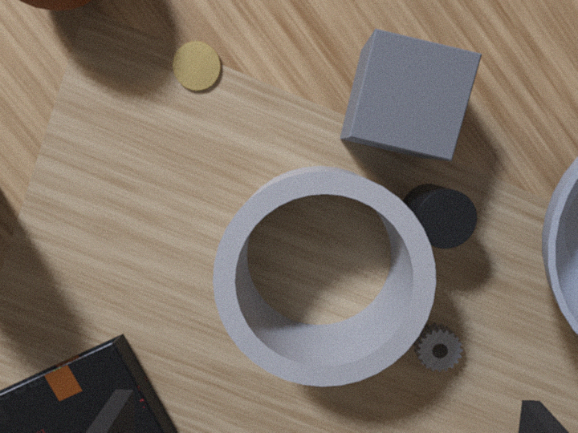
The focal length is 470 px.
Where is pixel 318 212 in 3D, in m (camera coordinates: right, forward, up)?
(0.015, 0.243, 0.002)

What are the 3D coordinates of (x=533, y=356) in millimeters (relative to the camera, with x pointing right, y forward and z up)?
(132, 253, -76)

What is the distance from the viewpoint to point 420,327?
0.661 ft

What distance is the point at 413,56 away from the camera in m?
0.188

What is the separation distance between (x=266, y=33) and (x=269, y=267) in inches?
4.67

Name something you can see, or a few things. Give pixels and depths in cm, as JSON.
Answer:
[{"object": "coin", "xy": [197, 66], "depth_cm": 23.1}, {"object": "block", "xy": [409, 95], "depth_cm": 19.1}, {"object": "gear", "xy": [440, 354], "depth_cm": 24.7}, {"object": "cylinder", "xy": [442, 214], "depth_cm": 21.0}]

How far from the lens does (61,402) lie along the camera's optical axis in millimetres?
248

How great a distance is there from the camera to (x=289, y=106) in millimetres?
235

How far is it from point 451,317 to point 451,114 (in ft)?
0.376

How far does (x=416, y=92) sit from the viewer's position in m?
0.190

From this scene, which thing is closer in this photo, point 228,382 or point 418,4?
point 418,4

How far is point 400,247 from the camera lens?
8.43 inches

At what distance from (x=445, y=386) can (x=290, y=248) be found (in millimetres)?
115

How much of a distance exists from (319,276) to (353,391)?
0.068 m

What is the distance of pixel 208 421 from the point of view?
0.262 m

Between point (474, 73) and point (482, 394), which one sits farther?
point (482, 394)

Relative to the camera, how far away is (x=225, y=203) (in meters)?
0.243

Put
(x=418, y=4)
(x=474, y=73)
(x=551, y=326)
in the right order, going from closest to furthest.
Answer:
(x=474, y=73)
(x=418, y=4)
(x=551, y=326)
